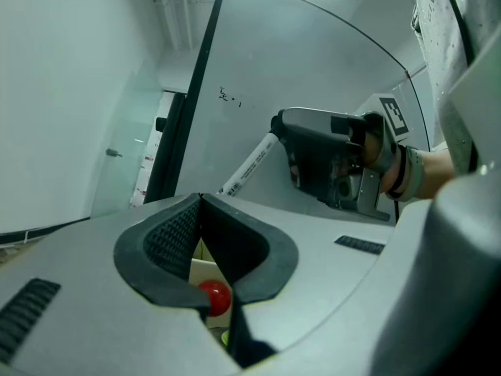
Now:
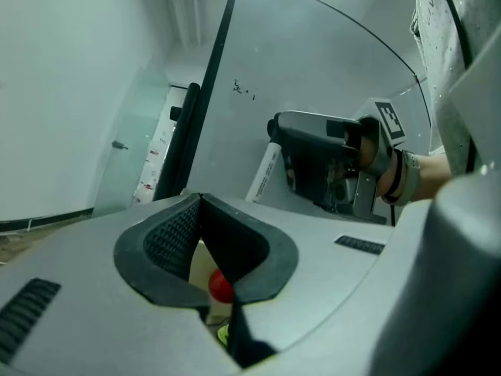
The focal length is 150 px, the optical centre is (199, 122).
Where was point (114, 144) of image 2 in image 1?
[108, 152]
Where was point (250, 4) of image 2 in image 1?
[236, 8]
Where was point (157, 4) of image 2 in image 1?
[147, 9]
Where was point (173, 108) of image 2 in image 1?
[158, 119]
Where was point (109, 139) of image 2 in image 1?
[103, 147]
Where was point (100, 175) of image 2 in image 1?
[95, 183]
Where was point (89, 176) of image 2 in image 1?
[84, 185]
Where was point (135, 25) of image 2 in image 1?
[126, 31]
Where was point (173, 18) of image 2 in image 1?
[164, 23]
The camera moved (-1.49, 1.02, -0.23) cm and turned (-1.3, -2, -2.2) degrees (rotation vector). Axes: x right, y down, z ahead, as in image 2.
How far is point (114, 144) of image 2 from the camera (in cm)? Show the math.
In image 1: (108, 152)
Lens distortion: too large to triangulate
Depth by eye ≈ 187.2 cm
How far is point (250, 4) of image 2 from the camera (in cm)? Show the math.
In image 1: (236, 8)
Lens distortion: too large to triangulate
Depth by eye ≈ 36.5 cm
